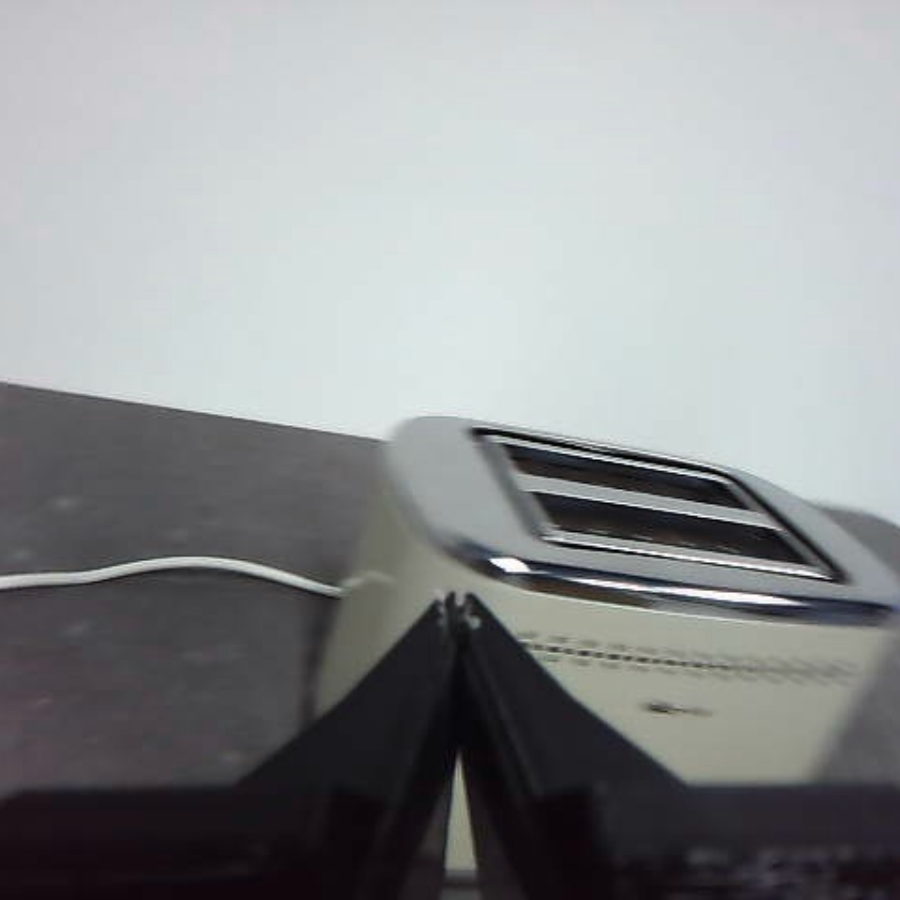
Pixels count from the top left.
The forward offset of the toaster at <630, 600> from the gripper's fingertips along the gripper's pointing direction is seventeen centimetres.
The lateral offset of the toaster at <630, 600> from the gripper fingertips is seven centimetres to the right.
